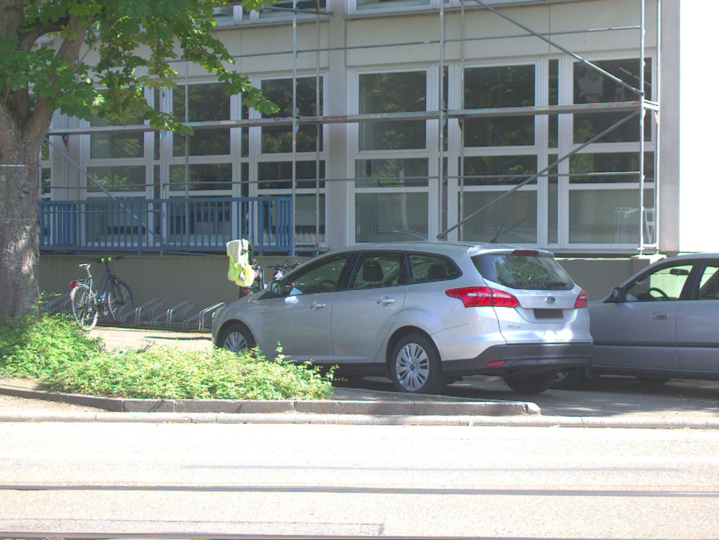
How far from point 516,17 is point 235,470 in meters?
14.2

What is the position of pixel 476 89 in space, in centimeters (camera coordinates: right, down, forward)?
(179, -274, 2355)

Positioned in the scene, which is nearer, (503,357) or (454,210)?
(503,357)

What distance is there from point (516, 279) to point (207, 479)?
17.9 feet

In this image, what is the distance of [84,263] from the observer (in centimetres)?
2265

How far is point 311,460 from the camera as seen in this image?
10336 millimetres

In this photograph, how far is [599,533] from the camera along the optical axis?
7.67 metres

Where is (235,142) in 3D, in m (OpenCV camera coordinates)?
(-2.47, -2.51, 30.62)

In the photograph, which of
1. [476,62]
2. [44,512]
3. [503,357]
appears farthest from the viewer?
[476,62]

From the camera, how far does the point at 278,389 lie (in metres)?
13.2

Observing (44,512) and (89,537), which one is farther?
(44,512)

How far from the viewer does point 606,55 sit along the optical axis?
22.7m

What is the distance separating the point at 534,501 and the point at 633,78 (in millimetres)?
18969

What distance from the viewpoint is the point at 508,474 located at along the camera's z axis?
9.76 metres

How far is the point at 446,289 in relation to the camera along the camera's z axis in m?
14.1

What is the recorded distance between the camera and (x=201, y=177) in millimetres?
26139

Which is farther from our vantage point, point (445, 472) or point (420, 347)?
point (420, 347)

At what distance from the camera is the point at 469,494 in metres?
8.73

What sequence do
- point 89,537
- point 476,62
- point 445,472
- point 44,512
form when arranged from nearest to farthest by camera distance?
point 89,537 < point 44,512 < point 445,472 < point 476,62

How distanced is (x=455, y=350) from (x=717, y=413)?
93.0 inches

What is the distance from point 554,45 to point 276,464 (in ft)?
46.3

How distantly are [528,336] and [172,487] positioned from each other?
5539 millimetres

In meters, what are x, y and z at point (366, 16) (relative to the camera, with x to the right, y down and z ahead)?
(0.12, -4.03, 24.68)
